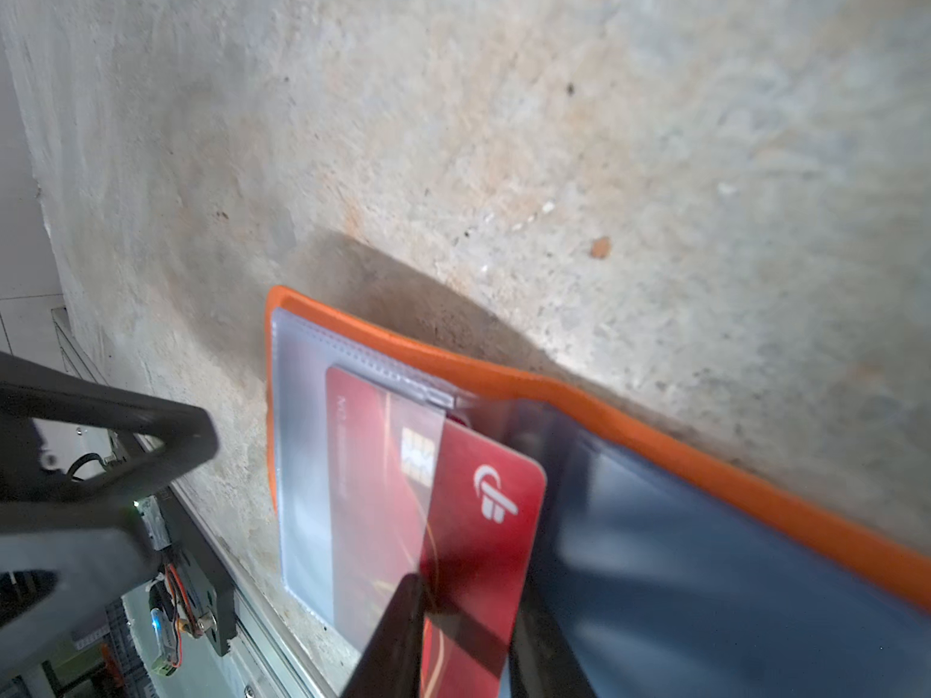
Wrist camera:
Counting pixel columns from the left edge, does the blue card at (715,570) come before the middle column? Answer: No
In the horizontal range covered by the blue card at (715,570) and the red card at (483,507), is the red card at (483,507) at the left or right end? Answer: Left
